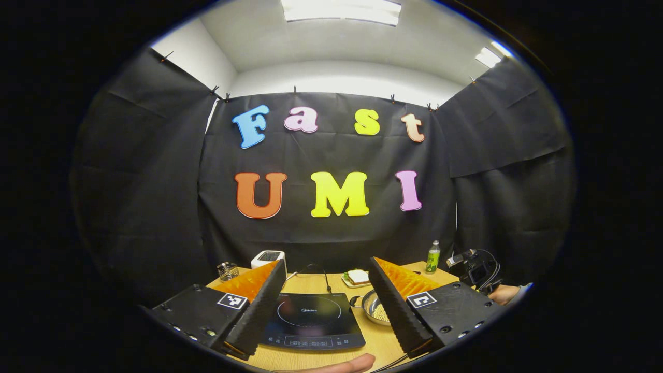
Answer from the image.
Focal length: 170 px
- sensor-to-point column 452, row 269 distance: 80 centimeters
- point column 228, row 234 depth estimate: 82 centimeters
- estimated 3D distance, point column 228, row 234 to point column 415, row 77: 300 centimeters
